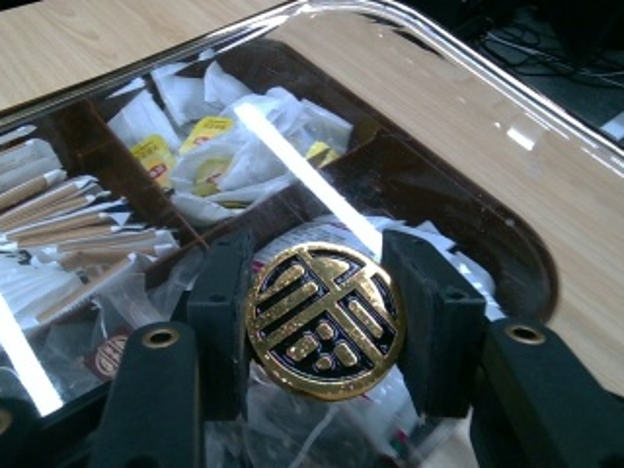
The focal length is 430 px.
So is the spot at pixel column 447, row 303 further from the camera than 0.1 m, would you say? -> No
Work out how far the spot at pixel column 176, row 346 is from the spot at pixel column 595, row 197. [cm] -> 34.6
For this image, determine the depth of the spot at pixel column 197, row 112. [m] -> 0.260
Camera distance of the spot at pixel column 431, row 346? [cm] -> 7.6
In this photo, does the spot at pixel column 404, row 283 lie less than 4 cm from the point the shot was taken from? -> No
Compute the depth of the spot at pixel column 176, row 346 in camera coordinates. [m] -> 0.064
